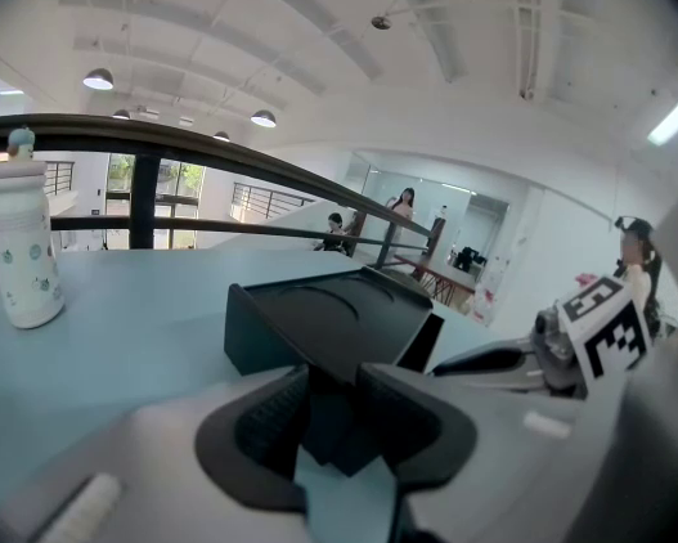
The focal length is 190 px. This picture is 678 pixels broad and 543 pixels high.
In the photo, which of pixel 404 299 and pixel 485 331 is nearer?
pixel 404 299

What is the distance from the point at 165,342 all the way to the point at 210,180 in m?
8.277

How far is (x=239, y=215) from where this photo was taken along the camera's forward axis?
6.539 m

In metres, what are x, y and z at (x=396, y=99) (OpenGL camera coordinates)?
(1.097, 3.180, -2.830)

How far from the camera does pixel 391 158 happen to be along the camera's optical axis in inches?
165.97

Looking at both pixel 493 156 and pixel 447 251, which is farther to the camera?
pixel 447 251

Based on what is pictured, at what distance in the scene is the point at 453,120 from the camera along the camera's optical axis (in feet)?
7.772

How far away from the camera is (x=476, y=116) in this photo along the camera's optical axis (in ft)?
7.027

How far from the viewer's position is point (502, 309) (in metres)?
2.297

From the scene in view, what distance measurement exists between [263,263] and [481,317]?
3.159 m

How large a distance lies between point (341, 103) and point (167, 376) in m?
5.136

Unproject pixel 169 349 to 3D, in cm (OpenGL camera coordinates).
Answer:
(-18.5, -8.6, -16.1)

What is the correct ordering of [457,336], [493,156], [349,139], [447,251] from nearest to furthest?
[457,336], [493,156], [349,139], [447,251]

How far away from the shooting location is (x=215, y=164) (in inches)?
17.39

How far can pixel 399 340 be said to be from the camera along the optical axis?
7.03 inches

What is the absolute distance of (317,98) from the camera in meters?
3.900

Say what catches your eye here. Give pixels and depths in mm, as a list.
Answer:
- box (313,317): 176 mm

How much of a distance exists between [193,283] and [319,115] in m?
5.265
